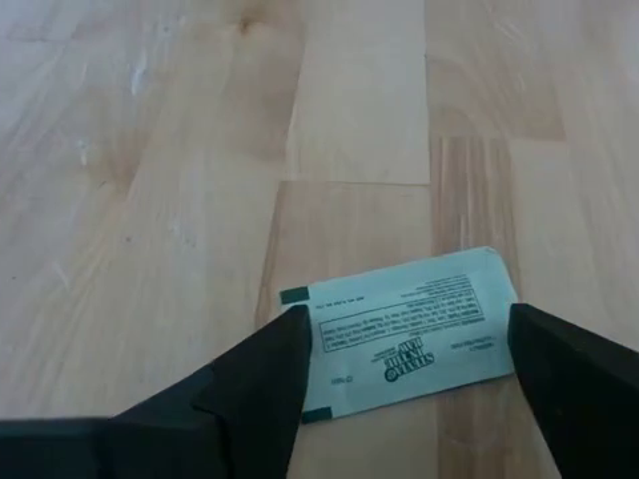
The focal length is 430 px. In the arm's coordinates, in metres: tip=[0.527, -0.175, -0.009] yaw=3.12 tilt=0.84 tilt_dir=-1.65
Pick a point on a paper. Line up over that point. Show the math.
Paper: at (409, 319)
Going straight down, the gripper lands at: (407, 318)
Offset right in the image ≈ -0.002 m
Offset up in the image ≈ -0.005 m
Image right, in the arm's axes = (cos(yaw), sin(yaw)) = (cos(3.12), sin(3.12)) = (-1.000, 0.022)
Image up, in the arm's axes = (-sin(yaw), cos(yaw)) = (-0.022, -1.000)
Move = offset right × image right + offset up × image up = -0.002 × (-1.000, 0.022) + (-0.005) × (-0.022, -1.000) = (0.002, 0.005) m
Goal = tip + move = (0.527, -0.175) + (0.002, 0.005) = (0.529, -0.170) m
Length of the move = √(0.002² + 0.005²) = 0.005 m
Lined up to begin with (within 0.02 m)? 0.005 < 0.02, so yes
